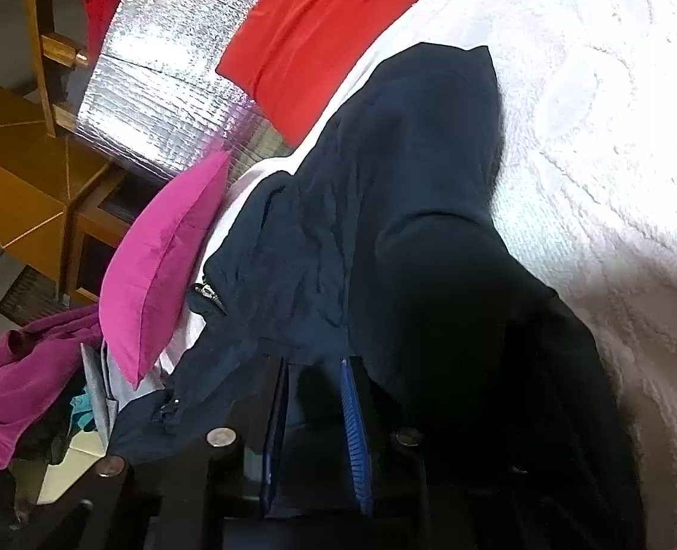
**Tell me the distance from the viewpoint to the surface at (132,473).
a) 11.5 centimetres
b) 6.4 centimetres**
b

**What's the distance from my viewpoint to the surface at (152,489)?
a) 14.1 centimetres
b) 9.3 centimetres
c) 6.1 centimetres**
c

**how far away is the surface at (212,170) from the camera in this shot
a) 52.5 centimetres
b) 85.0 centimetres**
a

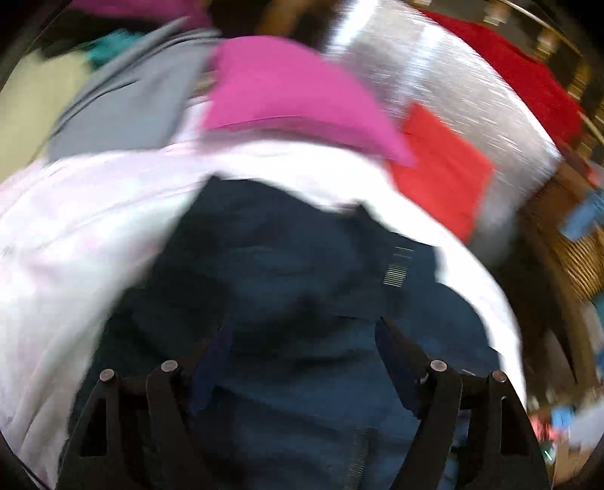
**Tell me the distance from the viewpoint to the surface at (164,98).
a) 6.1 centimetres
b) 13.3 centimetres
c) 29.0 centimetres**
c

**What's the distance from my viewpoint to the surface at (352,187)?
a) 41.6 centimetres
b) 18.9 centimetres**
a

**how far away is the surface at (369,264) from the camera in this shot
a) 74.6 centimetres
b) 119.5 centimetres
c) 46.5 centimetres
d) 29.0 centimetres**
d

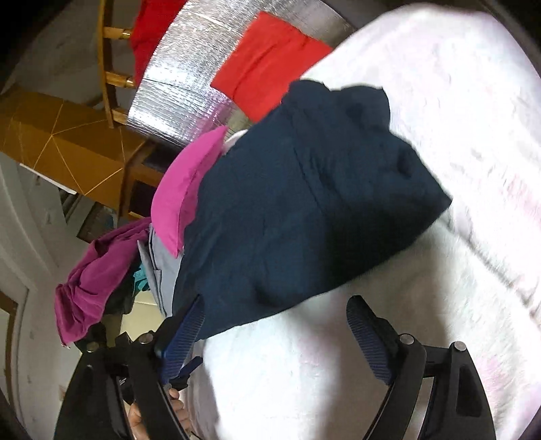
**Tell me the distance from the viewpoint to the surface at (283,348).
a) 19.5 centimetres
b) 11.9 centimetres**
a

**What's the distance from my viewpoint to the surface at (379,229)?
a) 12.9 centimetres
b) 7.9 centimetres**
a

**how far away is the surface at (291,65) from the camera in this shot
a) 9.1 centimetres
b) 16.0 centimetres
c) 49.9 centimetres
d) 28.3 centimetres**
c

